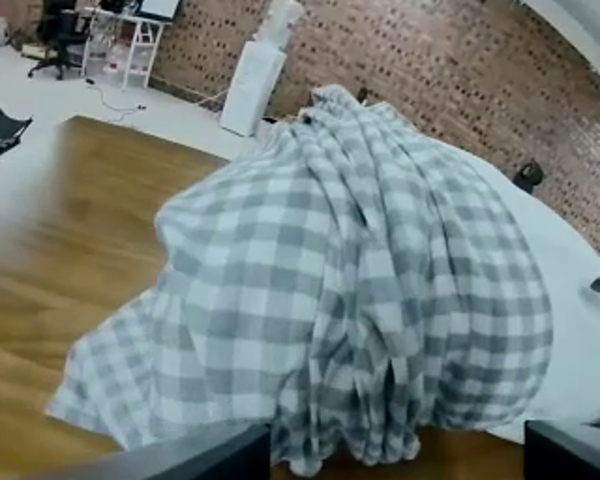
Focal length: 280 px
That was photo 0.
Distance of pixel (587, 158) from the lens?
Approx. 2.09 m.
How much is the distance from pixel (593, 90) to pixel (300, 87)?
Approx. 3.00 m.
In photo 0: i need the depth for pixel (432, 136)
Approx. 2.57 m.
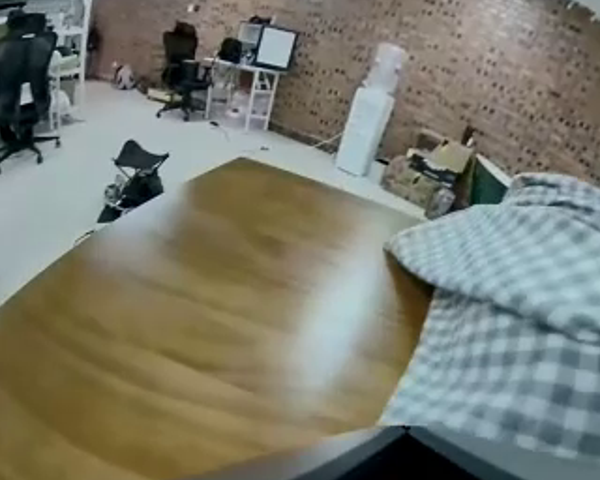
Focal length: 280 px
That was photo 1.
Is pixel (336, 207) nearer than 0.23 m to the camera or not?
No.
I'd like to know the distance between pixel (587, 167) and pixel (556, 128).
Approx. 0.50 m.
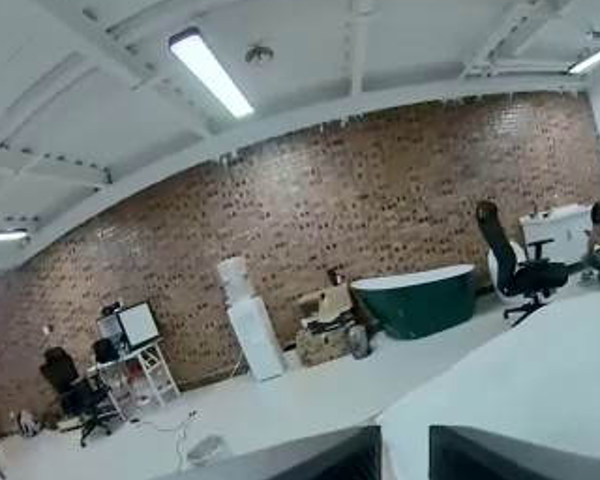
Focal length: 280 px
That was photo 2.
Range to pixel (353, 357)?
Approx. 2.64 m.
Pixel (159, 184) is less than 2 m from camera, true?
No.
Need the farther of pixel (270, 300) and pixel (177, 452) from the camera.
Pixel (270, 300).
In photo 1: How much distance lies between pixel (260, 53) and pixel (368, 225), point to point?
Approx. 3.18 m.
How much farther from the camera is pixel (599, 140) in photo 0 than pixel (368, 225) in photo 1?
1.56 m.
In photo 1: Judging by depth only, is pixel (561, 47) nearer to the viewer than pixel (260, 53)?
Yes.
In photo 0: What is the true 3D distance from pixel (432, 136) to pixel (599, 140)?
Approx. 1.96 m.
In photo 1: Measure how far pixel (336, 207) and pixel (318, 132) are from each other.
Approx. 3.02 m.
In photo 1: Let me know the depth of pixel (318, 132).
Approx. 3.23 m.
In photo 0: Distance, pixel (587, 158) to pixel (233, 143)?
Approx. 3.64 m.
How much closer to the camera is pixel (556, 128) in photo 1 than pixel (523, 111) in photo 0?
0.32 m.
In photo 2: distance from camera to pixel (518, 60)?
Approx. 2.47 m.
